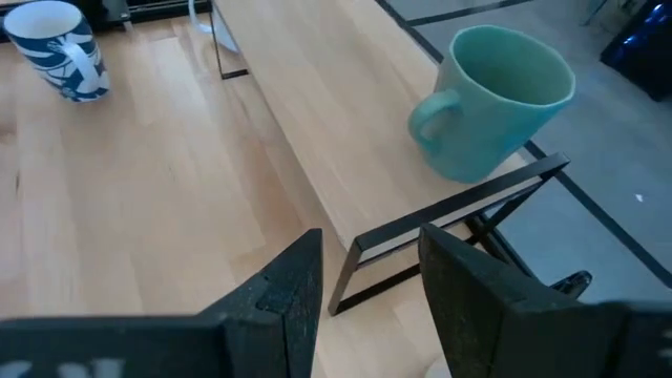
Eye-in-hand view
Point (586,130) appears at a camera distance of 182.8cm.
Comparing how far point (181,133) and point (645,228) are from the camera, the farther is point (645,228).
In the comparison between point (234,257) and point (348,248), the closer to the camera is point (348,248).
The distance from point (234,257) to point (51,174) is 25.3cm.
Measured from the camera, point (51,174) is 41.5cm away.
